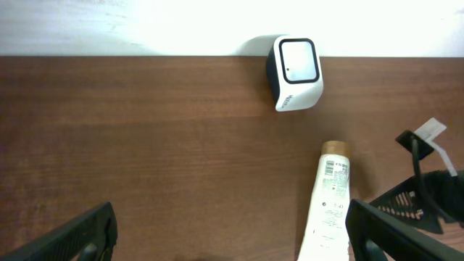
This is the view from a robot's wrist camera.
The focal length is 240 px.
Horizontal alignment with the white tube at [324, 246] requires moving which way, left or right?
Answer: right
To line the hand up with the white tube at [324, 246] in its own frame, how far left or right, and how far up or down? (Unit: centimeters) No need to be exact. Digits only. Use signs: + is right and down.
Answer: 14, 24
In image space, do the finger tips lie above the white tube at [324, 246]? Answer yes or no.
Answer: yes
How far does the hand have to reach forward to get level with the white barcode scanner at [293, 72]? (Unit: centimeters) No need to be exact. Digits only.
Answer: 37
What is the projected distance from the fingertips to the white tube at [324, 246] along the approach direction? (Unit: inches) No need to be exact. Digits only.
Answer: 7
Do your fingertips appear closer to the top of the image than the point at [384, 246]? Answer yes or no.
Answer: yes
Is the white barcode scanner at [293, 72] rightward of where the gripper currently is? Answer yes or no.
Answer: yes
